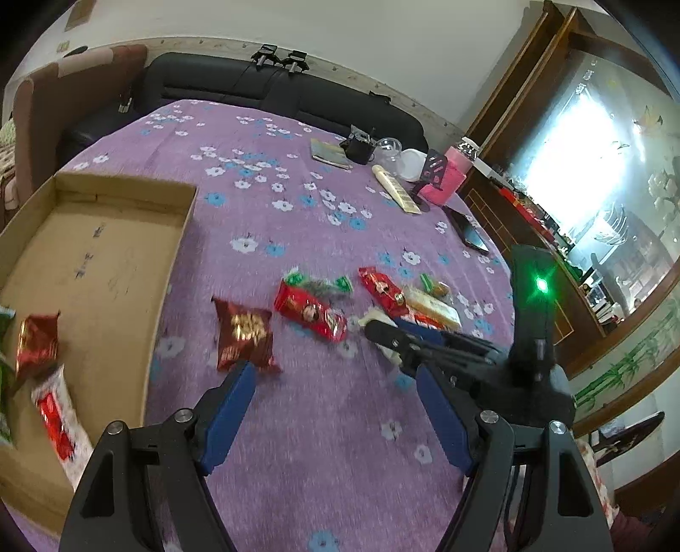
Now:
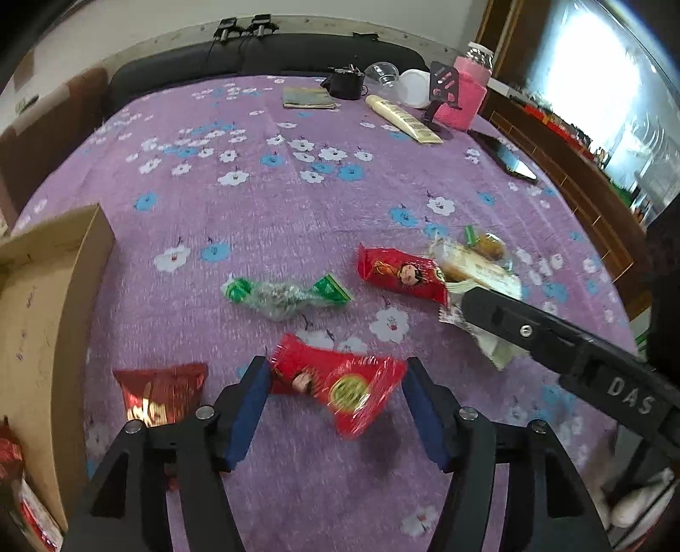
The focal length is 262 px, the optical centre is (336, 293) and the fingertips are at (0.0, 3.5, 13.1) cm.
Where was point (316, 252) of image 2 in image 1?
[336, 267]
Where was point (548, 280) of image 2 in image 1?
[478, 317]
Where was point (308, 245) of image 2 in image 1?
[331, 261]
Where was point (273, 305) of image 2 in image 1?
[317, 287]
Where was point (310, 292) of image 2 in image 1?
[334, 284]
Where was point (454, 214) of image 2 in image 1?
[419, 265]
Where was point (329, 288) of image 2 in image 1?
[344, 283]
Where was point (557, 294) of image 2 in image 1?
[485, 327]
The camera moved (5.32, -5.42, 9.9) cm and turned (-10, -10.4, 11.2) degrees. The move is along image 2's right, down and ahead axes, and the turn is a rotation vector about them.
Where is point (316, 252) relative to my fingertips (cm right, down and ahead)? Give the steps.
Match in image 1: (336, 267)
Lens distortion: small
Without the rotation = (336, 267) rotated by (10, 10.4, -11.2) degrees = (375, 215)
Parallax in x = 375 - 316 = 59 px
Pixels from centre = 375 - 336 = 39 px
Depth = (focal length × move right - pixels from centre × move ahead) / parallax = (262 × 5.32 - 39 × 9.9) / 59 = (1393.84 - 386.1) / 59 = 1007.74 / 59 = 17.1 cm
Right of the camera = (x - centre x) × depth / focal length = (316 - 336) × 17.1 / 262 = -1.3 cm
Down from the camera = (y - centre y) × depth / focal length = (252 - 293) × 17.1 / 262 = -2.7 cm
Offset = (right, down, depth) - fingertips = (-1.3, -2.7, 17.1) - (0.0, 3.5, 13.1) = (-1.3, -6.2, 4.0) cm
If I closed now, would that point be between the fingertips? no
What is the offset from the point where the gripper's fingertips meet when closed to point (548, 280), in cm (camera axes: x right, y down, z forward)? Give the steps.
Match in image 1: (478, 317)
Lens distortion: too large to triangulate
Estimated depth ≈ 20.0 cm
Right of the camera ≈ 21.4 cm
Down from the camera ≈ -1.3 cm
Offset = (right, down, depth) - fingertips = (21.4, -1.3, 20.0) - (0.0, 3.5, 13.1) = (21.4, -4.8, 6.9) cm
If I closed now, would that point be between the fingertips? no
